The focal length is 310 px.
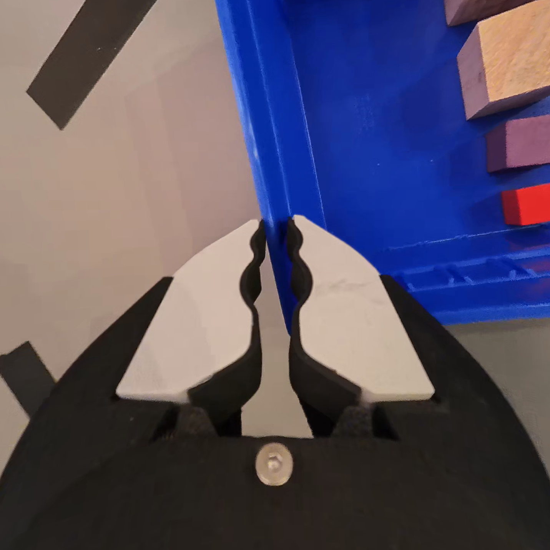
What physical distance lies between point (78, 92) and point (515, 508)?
1.099ft

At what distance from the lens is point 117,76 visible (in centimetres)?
23.2

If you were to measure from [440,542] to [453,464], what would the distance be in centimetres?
1.4

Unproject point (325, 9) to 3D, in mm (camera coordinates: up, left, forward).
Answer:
(171, -32, 183)

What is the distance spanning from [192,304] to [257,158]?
0.233ft

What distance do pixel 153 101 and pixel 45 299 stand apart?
0.22 metres

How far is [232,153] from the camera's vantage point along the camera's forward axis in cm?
22.4

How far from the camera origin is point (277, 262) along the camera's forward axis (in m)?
0.14

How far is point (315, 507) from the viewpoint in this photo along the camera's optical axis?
48 millimetres

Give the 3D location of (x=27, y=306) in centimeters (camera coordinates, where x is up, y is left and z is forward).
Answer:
(-2.8, 25.2, 32.0)

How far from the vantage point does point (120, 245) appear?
268 millimetres

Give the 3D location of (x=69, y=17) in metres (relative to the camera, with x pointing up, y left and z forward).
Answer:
(0.208, 0.165, 0.229)

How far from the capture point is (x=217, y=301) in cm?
8.6

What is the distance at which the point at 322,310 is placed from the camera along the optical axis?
0.08 metres

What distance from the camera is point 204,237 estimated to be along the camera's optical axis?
246 mm

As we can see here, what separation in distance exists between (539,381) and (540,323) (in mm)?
39

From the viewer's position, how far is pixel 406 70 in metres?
0.18

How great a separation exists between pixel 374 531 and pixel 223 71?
0.25 m
